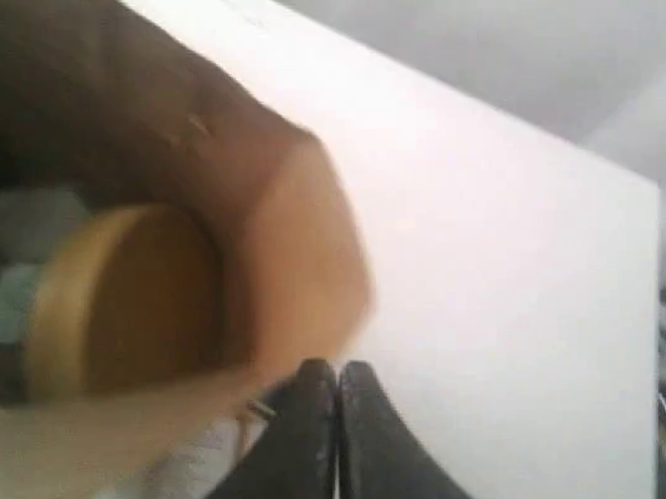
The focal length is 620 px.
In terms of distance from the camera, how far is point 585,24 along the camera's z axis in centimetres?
56.1

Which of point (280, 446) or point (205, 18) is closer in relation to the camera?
point (280, 446)

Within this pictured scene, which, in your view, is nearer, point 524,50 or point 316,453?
point 316,453

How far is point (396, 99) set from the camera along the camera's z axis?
1.802ft

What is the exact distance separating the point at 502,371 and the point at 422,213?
0.14m

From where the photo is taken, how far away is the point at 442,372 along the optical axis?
448mm

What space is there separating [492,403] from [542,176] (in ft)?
0.74

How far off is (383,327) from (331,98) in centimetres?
20.5

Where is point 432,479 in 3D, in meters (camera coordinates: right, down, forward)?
(0.012, 0.029, 0.078)

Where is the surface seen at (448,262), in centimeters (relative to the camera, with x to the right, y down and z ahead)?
(9.2, 1.0, 49.1)

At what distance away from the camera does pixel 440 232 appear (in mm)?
501

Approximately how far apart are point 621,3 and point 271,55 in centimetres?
30.6

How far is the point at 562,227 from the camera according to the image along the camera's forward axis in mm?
546

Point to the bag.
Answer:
(300, 238)

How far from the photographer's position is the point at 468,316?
476 mm

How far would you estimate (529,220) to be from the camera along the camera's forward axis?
53.8 cm

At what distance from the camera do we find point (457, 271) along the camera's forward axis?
490 millimetres

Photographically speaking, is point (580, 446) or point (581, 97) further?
point (581, 97)
